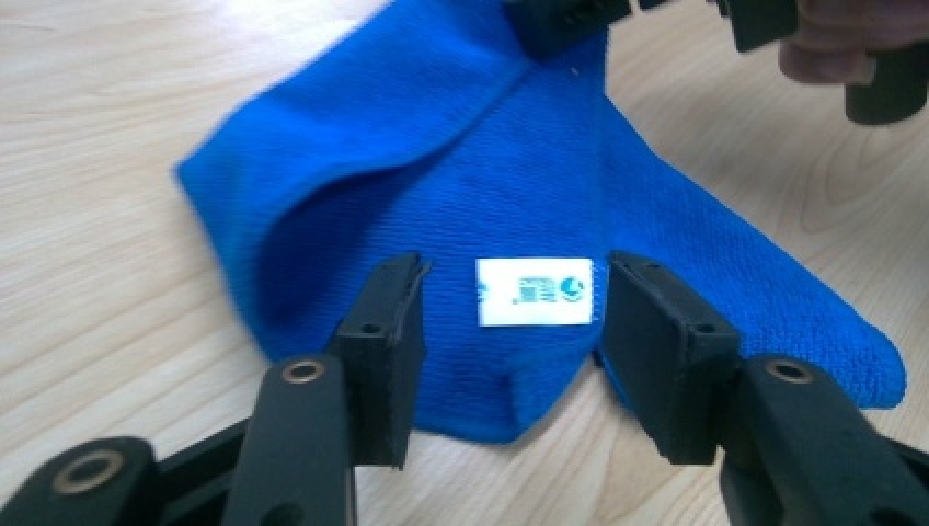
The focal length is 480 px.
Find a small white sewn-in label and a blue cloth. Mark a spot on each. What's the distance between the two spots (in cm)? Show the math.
Small white sewn-in label: pixel (533, 290), depth: about 14.1 cm
Blue cloth: pixel (443, 147), depth: about 16.1 cm
Offset across the image: about 5.4 cm
Depth offset = 16.1 - 14.1 = 2.0 cm
Distance = sqrt(offset across the image^2 + depth offset^2) = sqrt(5.4^2 + 2.0^2) = 5.8 cm
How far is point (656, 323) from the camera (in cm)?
8.1
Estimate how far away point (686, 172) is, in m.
0.210
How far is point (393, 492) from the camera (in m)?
0.122
